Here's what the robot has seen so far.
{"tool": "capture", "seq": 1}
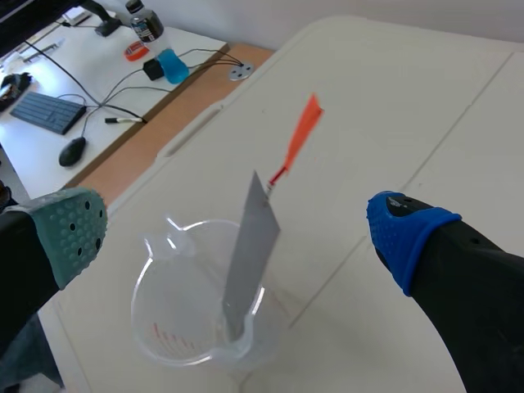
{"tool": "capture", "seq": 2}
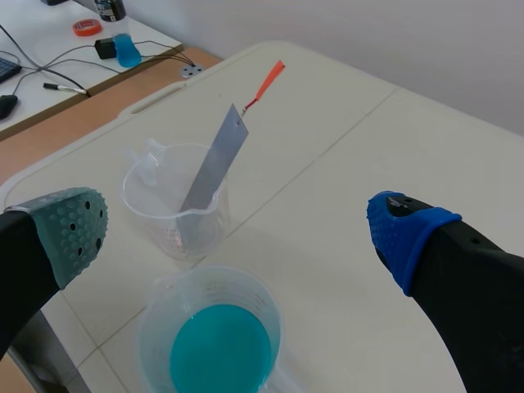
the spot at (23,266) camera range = 7.8 centimetres
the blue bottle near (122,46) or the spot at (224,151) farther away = the blue bottle near (122,46)
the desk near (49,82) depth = 92.1 centimetres
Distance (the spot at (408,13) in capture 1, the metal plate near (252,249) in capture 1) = 54.7 centimetres
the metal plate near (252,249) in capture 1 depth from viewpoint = 18.5 centimetres
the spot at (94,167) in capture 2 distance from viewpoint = 41.4 centimetres
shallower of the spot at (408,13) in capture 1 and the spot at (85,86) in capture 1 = the spot at (408,13) in capture 1
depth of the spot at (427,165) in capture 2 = 40.5 centimetres
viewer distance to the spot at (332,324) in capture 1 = 24.5 centimetres
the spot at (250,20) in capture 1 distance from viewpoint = 84.8 centimetres
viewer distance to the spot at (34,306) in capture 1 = 8.3 centimetres
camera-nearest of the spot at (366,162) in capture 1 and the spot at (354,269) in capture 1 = the spot at (354,269) in capture 1
